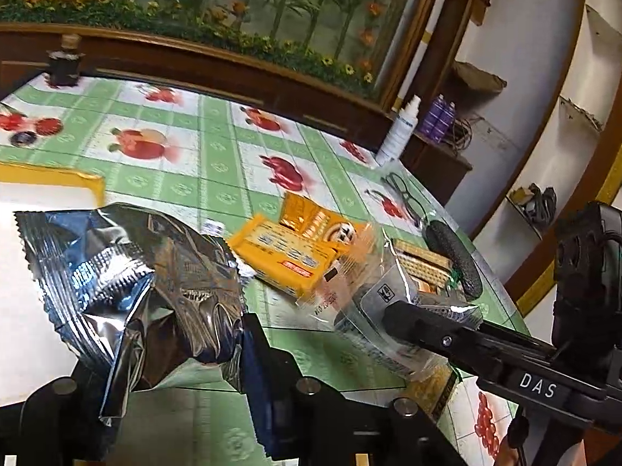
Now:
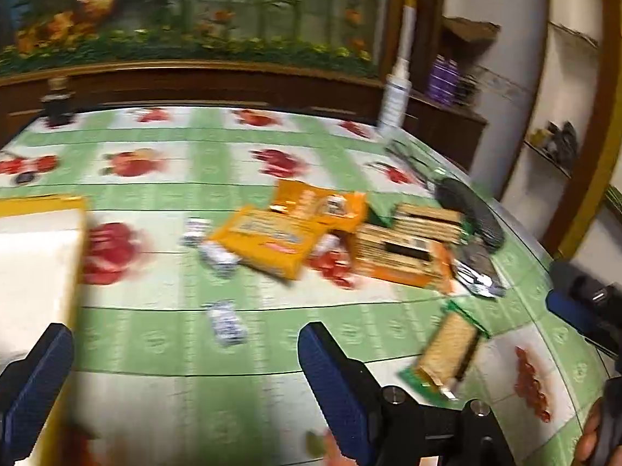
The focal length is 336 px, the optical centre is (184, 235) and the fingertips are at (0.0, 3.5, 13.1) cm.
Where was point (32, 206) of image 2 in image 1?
[38, 177]
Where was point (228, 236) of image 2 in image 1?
[244, 247]
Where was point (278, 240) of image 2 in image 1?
[295, 260]
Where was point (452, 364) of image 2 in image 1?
[431, 401]
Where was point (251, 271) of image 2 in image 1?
[263, 286]
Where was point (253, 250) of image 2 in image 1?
[269, 266]
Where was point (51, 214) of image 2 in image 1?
[59, 189]
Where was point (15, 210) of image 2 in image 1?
[17, 177]
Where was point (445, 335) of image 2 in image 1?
[426, 373]
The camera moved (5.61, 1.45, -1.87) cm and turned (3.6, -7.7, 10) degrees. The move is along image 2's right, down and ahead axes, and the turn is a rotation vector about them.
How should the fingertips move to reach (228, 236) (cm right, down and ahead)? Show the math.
In image 1: (244, 247)
Lens distortion: small
Corrected for the turn = (244, 247) rotated by (-3.6, 7.7, -10) degrees = (295, 254)
Disparity in x = 295 - 228 = 67 px
Pixels from centre = 295 - 184 = 111 px
Depth = (focal length × move right - pixels from centre × move ahead) / disparity = (336 × 5.61 - 111 × (-1.87)) / 67 = (1884.96 - (-207.57)) / 67 = 2092.53 / 67 = 31.2 cm
Right of the camera = (x - centre x) × depth / focal length = (228 - 184) × 31.2 / 336 = 4.1 cm
Down from the camera = (y - centre y) × depth / focal length = (236 - 235) × 31.2 / 336 = 0.1 cm
From the fingertips = (right, down, depth) - fingertips = (4.1, 0.1, 31.2) - (0.0, 3.5, 13.1) = (4.1, -3.4, 18.1) cm
If I closed now, would that point be between the fingertips? no
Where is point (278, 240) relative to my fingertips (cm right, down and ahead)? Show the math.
In image 1: (295, 260)
Lens distortion: small
Corrected for the turn = (295, 260) rotated by (-3.6, 7.7, -10) degrees = (353, 258)
Disparity in x = 353 - 278 = 75 px
Pixels from centre = 353 - 184 = 169 px
Depth = (focal length × move right - pixels from centre × move ahead) / disparity = (336 × 5.61 - 169 × (-1.87)) / 75 = (1884.96 - (-316.03)) / 75 = 2200.99 / 75 = 29.3 cm
Right of the camera ≈ 8.4 cm
Down from the camera ≈ 0.4 cm
From the fingertips = (right, down, depth) - fingertips = (8.4, 0.4, 29.3) - (0.0, 3.5, 13.1) = (8.4, -3.1, 16.2) cm
If I closed now, would that point be between the fingertips? no
